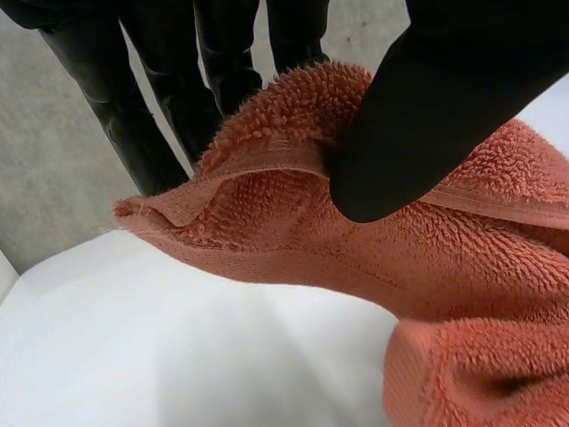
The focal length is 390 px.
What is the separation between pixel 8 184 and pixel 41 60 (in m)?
0.193

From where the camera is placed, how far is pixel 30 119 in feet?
1.901

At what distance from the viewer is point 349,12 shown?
68.6 centimetres

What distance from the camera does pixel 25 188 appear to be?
606mm

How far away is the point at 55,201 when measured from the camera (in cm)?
62.7

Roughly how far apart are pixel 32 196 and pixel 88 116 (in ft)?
0.511

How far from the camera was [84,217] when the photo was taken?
64.9 centimetres

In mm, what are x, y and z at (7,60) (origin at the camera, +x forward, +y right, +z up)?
(548, -387, 214)

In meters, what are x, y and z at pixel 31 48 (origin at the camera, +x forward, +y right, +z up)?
(0.555, -0.357, 0.233)

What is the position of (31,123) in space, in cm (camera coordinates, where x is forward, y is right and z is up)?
(58.1, -37.6, 13.4)

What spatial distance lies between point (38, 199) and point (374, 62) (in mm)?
624

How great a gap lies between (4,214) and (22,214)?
0.024m

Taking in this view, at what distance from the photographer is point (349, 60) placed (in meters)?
0.714

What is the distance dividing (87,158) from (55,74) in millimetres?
127

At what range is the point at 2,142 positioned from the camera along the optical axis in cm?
57.6

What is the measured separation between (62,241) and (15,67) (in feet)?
0.888

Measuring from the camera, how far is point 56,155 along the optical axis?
23.86 inches

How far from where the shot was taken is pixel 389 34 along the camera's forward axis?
72.4 centimetres
